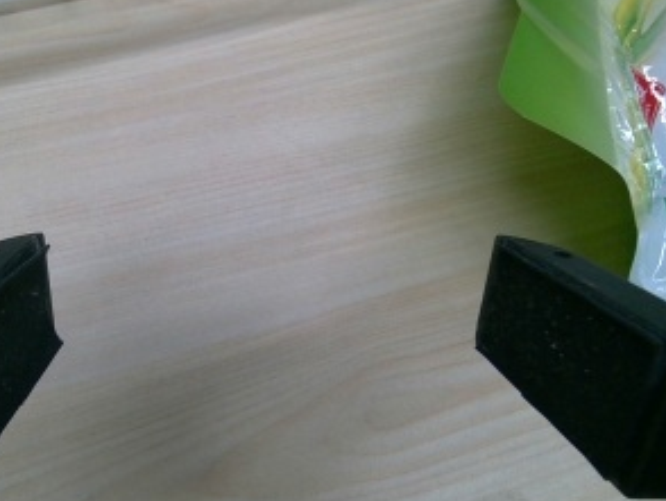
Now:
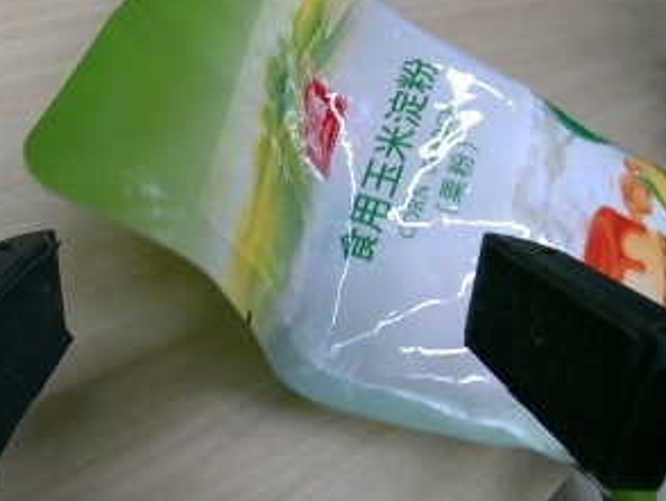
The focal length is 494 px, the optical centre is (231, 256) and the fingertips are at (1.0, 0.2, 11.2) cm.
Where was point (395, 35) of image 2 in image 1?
out of view
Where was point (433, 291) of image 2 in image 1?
out of view
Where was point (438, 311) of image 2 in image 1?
out of view
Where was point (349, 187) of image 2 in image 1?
out of view
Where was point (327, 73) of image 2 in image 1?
[644, 62]
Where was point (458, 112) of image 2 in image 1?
out of view
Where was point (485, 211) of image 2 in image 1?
out of view
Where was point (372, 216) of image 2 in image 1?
out of view
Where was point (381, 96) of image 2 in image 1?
out of view
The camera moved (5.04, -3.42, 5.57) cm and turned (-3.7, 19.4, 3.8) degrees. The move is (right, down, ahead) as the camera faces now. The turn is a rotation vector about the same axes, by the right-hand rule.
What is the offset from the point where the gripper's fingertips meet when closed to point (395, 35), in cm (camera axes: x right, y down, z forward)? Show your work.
Same point in image 1: out of view, so can't triangulate
Depth: about 16.9 cm
Right of the camera = (x - centre x) * depth / focal length = (395 - 231) * 16.9 / 494 = 5.6 cm
Down from the camera = (y - centre y) * depth / focal length = (35 - 256) * 16.9 / 494 = -7.6 cm
From the fingertips = (right, down, depth) - fingertips = (5.6, -7.6, 16.9) - (1.0, 0.2, 11.2) = (4.6, -7.8, 5.7) cm
Is that point where the fingertips would close? no
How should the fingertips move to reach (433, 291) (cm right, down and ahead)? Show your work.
Same point in image 1: out of view, so can't triangulate
Depth: about 14.7 cm
Right of the camera = (x - centre x) * depth / focal length = (433 - 231) * 14.7 / 494 = 6.0 cm
Down from the camera = (y - centre y) * depth / focal length = (291 - 256) * 14.7 / 494 = 1.0 cm
From the fingertips = (right, down, depth) - fingertips = (6.0, 1.0, 14.7) - (1.0, 0.2, 11.2) = (5.0, 0.8, 3.5) cm
Is that point where the fingertips would close? no
